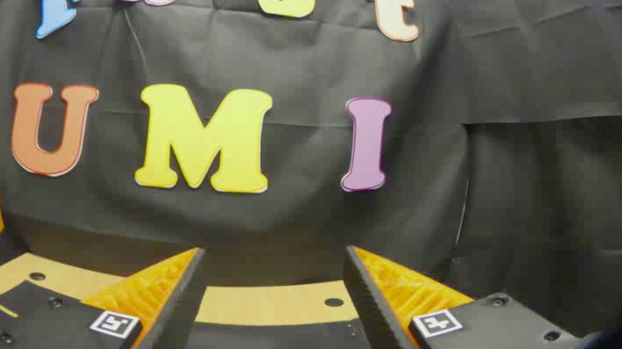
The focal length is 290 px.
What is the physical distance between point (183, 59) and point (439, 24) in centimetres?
113.1

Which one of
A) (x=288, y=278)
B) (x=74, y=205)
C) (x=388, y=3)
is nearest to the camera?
(x=74, y=205)

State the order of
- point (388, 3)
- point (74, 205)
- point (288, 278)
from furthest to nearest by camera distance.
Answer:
1. point (388, 3)
2. point (288, 278)
3. point (74, 205)

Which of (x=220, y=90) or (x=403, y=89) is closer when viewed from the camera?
(x=220, y=90)

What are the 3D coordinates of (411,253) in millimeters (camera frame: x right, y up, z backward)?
(365, -330, -953)

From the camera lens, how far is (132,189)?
66.2 centimetres

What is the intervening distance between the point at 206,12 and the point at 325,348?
1.088 meters

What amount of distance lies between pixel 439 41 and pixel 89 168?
1431 millimetres

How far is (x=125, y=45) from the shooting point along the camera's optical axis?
647mm

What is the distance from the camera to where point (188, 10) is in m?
0.706

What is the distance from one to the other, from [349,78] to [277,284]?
79.5 cm

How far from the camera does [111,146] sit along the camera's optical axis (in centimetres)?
64.5

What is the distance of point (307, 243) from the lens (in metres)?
0.846

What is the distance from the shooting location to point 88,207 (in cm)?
61.6

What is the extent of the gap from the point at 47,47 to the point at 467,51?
1681 millimetres

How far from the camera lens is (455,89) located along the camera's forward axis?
3.475 ft

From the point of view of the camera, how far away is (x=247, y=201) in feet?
2.536

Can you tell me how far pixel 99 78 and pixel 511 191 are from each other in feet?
4.690

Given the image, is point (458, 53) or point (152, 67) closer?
point (152, 67)

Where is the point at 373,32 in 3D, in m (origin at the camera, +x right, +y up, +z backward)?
(0.261, 0.606, -0.956)

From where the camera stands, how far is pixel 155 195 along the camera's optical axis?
2.258ft

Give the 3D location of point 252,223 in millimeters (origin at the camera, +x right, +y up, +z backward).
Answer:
(-160, -160, -778)
